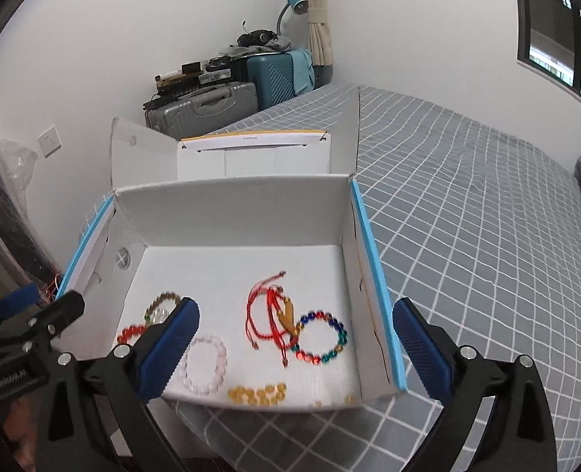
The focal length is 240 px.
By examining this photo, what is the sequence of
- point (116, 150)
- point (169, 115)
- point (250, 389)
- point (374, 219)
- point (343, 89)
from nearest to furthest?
point (250, 389) → point (116, 150) → point (374, 219) → point (169, 115) → point (343, 89)

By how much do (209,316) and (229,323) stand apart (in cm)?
2.9

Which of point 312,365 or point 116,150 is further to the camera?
point 116,150

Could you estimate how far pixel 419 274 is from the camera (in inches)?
12.09

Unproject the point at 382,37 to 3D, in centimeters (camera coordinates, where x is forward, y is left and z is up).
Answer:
(80.9, -44.0, 96.9)

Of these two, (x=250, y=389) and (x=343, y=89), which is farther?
(x=343, y=89)

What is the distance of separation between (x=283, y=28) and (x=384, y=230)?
4.453 feet

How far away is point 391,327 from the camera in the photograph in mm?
147

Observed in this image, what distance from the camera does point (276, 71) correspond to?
35.21 inches

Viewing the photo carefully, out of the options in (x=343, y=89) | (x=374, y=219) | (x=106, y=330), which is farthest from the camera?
(x=343, y=89)

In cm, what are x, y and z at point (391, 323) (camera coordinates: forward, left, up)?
(14.9, -7.0, -6.1)

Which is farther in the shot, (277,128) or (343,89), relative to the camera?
(343,89)

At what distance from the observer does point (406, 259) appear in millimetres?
329

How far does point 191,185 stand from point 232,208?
61 millimetres

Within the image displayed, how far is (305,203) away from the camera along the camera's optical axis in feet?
0.966

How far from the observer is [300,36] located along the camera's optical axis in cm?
97.3

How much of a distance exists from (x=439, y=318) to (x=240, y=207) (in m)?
0.294

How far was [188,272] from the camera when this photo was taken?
325mm

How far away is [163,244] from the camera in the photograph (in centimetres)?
35.5

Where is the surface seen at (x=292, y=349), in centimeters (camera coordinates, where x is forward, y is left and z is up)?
(24.6, -0.2, -12.6)

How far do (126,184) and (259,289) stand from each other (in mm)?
259

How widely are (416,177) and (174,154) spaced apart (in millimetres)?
568

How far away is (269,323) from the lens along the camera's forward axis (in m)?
0.269
